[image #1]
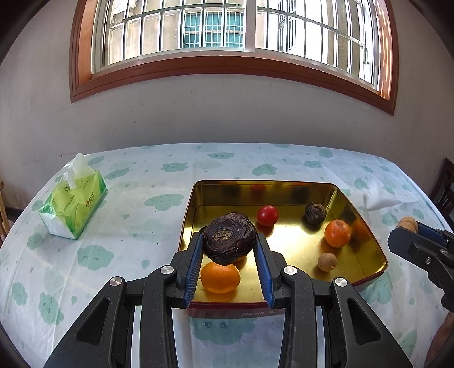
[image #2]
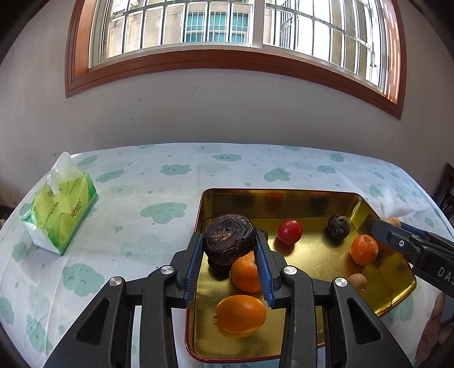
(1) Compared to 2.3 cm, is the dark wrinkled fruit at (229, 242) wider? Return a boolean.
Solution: True
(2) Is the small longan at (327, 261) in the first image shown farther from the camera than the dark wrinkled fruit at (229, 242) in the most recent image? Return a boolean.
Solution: True
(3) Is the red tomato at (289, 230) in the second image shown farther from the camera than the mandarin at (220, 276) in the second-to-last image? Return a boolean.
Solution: True
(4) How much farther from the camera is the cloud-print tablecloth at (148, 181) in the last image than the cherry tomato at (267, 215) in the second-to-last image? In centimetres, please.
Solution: 6.3 cm
